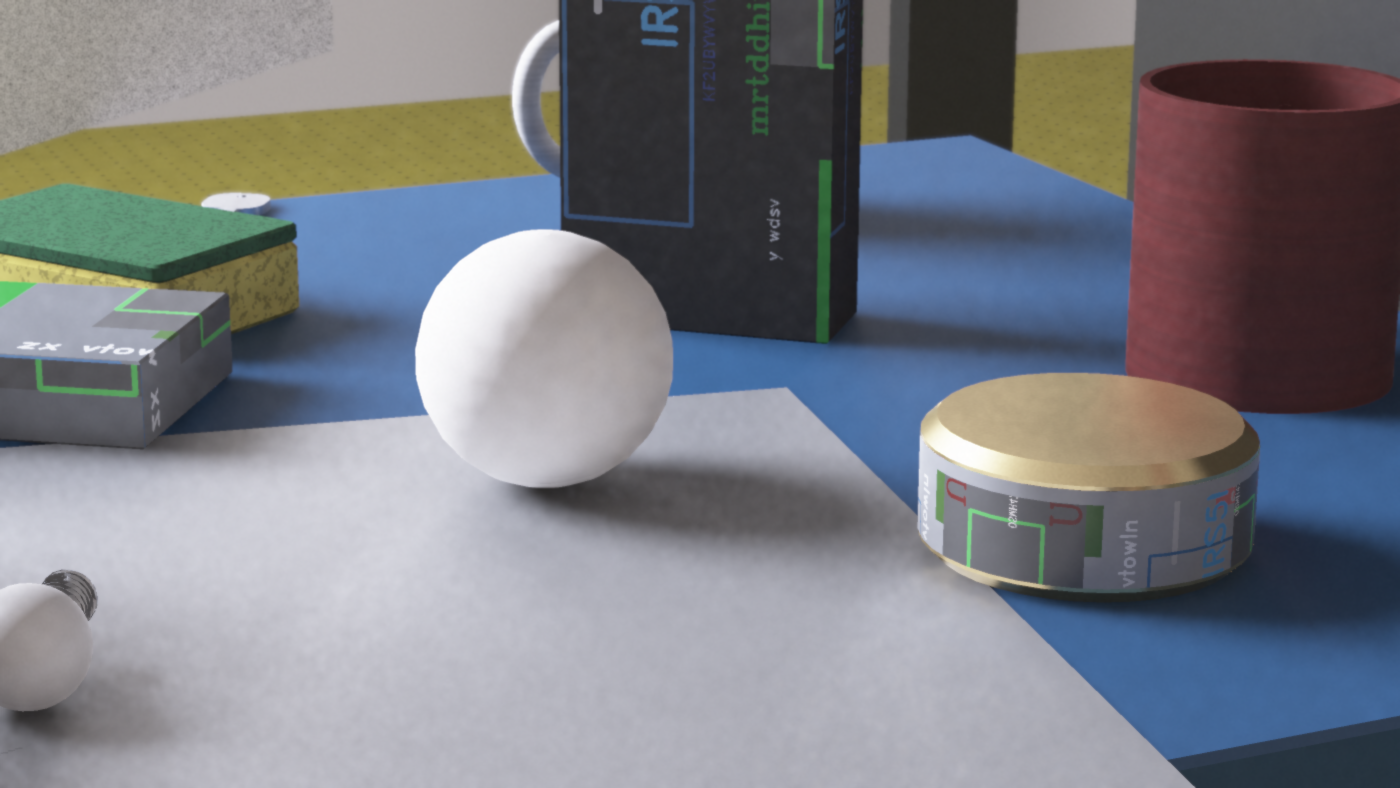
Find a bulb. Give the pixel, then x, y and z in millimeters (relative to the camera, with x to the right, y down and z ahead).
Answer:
(45,639), at (-141, 53, 629)

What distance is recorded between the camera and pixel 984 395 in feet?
2.47

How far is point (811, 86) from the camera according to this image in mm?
899

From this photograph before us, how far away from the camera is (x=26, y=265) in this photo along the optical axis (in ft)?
3.03

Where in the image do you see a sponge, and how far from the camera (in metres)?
[151,248], 0.914 metres

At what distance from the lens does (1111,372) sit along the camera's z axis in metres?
0.90

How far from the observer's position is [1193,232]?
0.85 metres

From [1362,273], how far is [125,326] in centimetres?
35.9

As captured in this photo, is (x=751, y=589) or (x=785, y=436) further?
(x=785, y=436)

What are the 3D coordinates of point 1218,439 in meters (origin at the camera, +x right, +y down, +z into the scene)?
(0.128, 0.011, 0.718)

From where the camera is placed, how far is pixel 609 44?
914 mm

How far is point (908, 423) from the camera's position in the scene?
0.84 metres

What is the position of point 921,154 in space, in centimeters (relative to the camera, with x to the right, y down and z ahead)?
(9.0, -9.7, 118.6)

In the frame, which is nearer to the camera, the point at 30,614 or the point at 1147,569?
the point at 30,614

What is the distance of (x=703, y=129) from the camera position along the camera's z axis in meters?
0.91

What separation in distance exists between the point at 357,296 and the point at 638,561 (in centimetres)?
27.0

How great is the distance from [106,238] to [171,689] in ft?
0.99

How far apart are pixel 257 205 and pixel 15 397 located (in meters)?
0.27

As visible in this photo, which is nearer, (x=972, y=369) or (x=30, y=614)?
(x=30, y=614)
